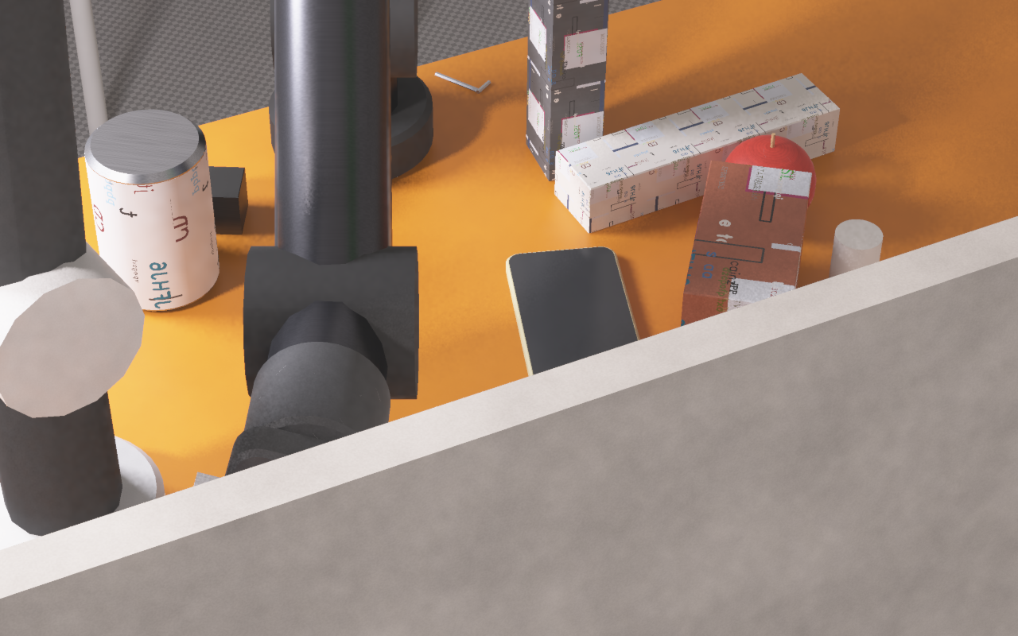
(1) Looking at this photo, what's the depth of the box at pixel <685, 150>?
1) 2.2 ft 2) 1.0 ft 3) 10.4 ft 4) 4.8 ft
Solution: 4)
(2) Say how far the hex key at pixel <462, 83> is from the can at pixel <154, 206>.
1) 1.0 ft 2) 0.6 ft
Solution: 1)
(3) Compute the depth of the hex key at pixel <462, 83> in camera coordinates.
1) 5.1 ft 2) 2.9 ft
Solution: 1)
(4) How far from the camera would you say the spot at <67, 159> is?
1) 6.7 ft 2) 3.4 ft
Solution: 2)
